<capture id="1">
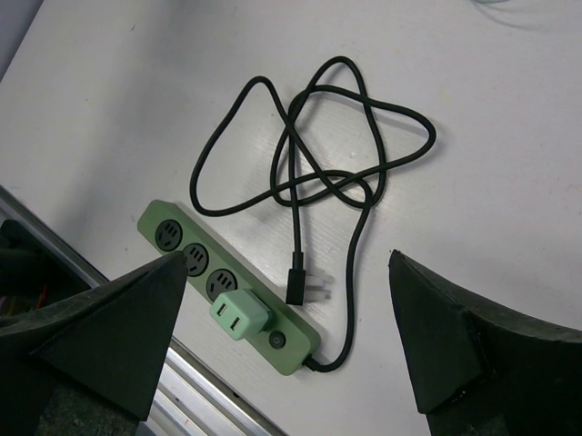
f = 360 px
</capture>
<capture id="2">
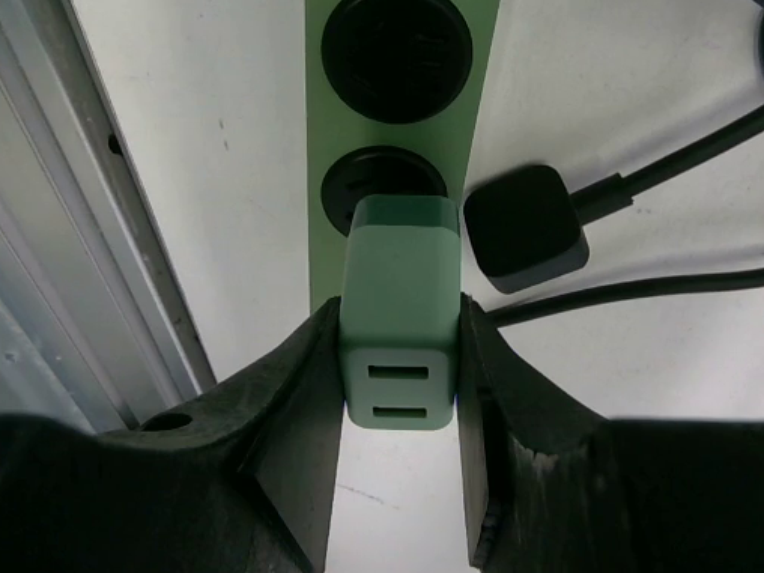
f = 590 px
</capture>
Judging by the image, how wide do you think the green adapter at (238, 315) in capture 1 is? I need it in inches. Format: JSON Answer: {"answer_in": 2.0}
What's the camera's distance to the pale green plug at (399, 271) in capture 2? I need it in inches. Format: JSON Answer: {"answer_in": 5.1}
